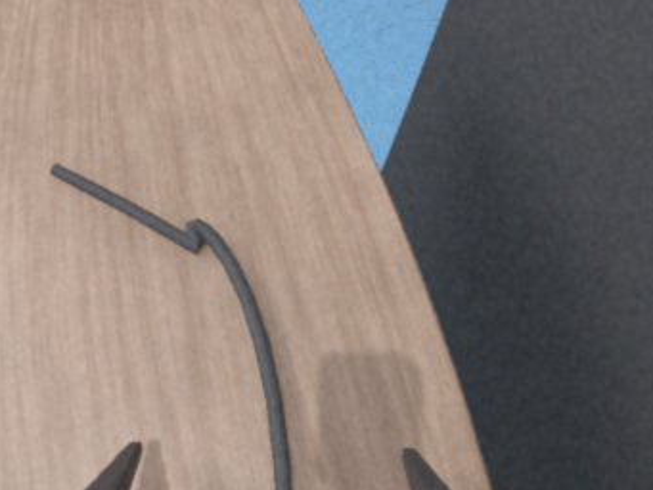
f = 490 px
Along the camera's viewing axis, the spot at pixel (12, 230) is 0.167 metres out.
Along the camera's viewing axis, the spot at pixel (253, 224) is 0.184 metres out.
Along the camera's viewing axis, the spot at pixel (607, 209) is 0.434 metres out.
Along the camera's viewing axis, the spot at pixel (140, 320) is 0.159 metres out.
